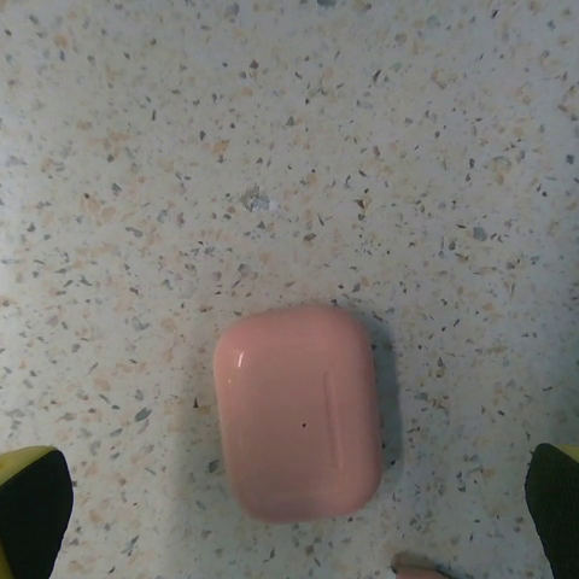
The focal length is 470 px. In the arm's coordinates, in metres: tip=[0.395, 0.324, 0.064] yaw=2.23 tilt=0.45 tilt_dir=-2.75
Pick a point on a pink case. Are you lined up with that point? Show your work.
Pink case: at (296, 409)
Going straight down, the gripper lands at: (282, 422)
Offset right in the image ≈ 0.004 m
Offset up in the image ≈ 0.003 m
Image right, in the arm's axes = (cos(yaw), sin(yaw)) = (cos(2.23), sin(2.23)) = (-0.612, 0.790)
Image up, in the arm's axes = (-sin(yaw), cos(yaw)) = (-0.790, -0.612)
Move = offset right * image right + offset up * image up = 0.004 * (-0.612, 0.790) + 0.003 * (-0.790, -0.612) = (-0.005, 0.001) m
New position = tip + move = (0.395, 0.324) + (-0.005, 0.001) = (0.390, 0.325) m
Distance to move = sqrt((-0.005)^2 + 0.001^2) = 0.005 m
Lined up (within 0.02 m)? 0.005 < 0.02, so yes
